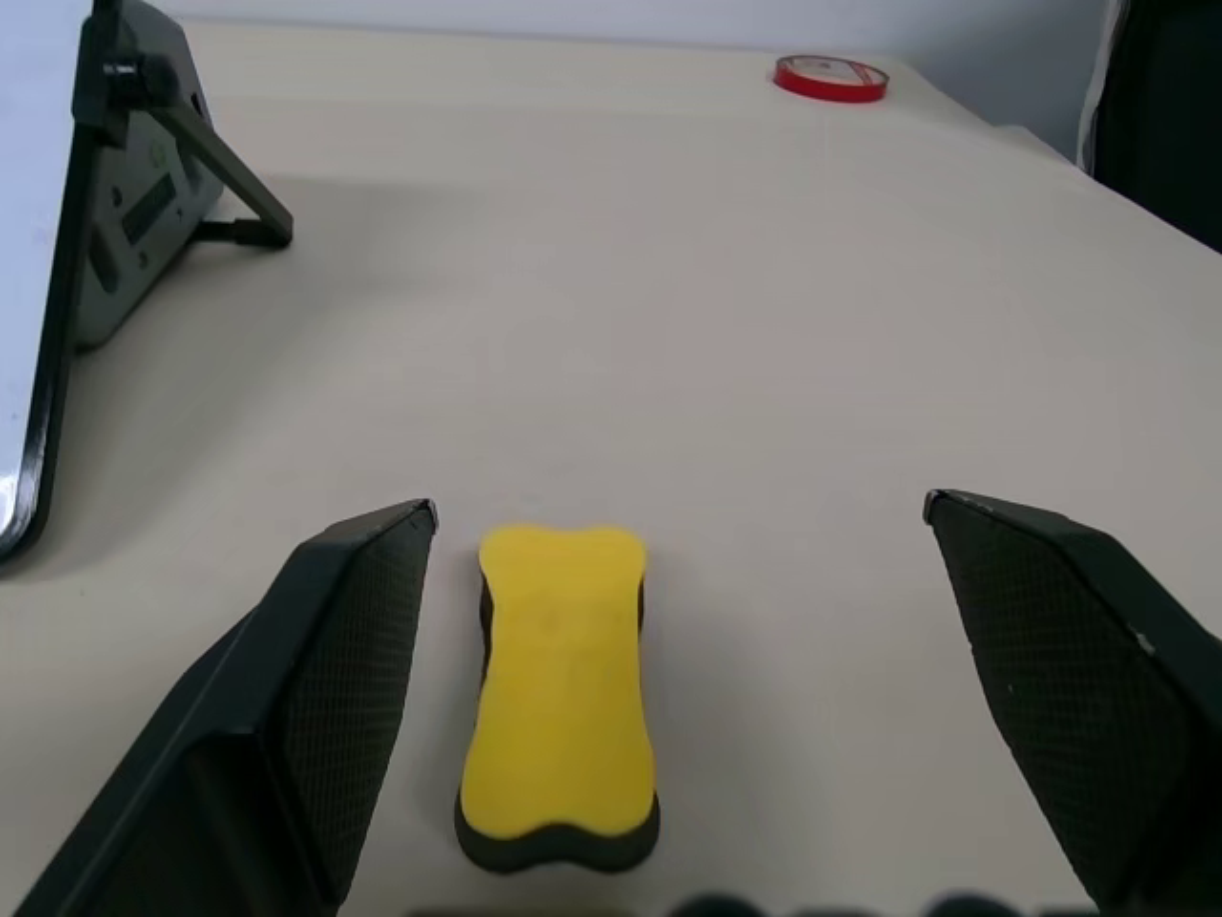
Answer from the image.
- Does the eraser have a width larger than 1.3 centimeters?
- yes
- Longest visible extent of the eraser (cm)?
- approximately 7 centimeters
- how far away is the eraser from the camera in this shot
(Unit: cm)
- approximately 14 centimeters
